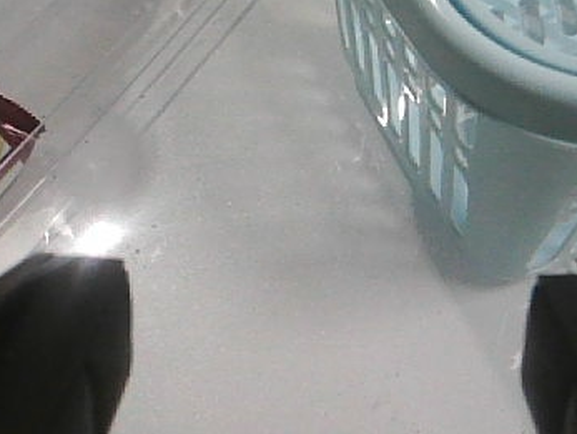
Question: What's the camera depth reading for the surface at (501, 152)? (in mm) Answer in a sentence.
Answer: The depth is 262 mm.

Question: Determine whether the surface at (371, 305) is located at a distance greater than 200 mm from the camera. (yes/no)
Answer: yes

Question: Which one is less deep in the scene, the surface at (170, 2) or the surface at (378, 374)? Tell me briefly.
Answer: The surface at (378, 374), I think.

